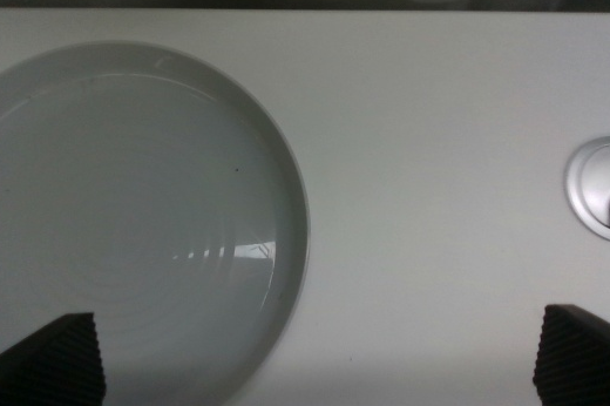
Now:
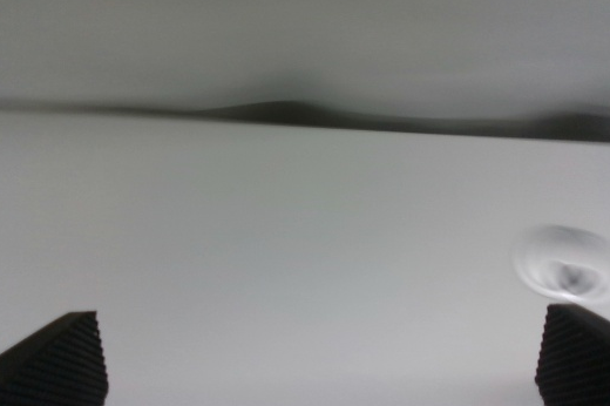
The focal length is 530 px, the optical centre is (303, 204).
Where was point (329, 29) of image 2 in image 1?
out of view
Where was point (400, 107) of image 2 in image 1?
out of view
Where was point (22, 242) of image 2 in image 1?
out of view
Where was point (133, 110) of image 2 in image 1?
out of view
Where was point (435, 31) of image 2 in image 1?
out of view
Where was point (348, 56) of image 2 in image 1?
out of view
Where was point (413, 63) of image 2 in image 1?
out of view
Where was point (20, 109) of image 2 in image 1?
out of view
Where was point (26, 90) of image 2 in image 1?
out of view
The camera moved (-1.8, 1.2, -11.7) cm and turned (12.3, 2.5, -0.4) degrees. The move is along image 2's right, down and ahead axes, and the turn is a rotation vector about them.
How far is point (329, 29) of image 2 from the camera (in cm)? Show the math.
Match in image 1: out of view, so can't triangulate
Depth ≈ 34.6 cm
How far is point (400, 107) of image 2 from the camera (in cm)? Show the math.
Match in image 1: out of view, so can't triangulate
Depth ≈ 43.5 cm
